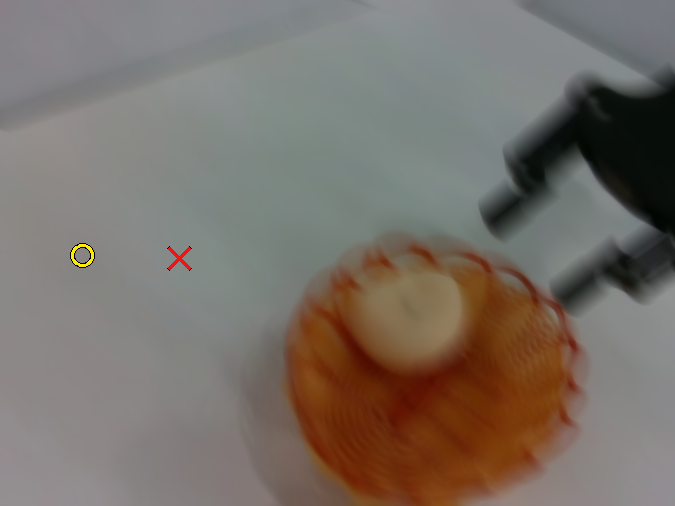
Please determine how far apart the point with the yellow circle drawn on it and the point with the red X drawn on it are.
about 2.1 inches
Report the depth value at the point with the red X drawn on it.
about 14.8 inches
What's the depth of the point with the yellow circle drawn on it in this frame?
about 14.1 inches
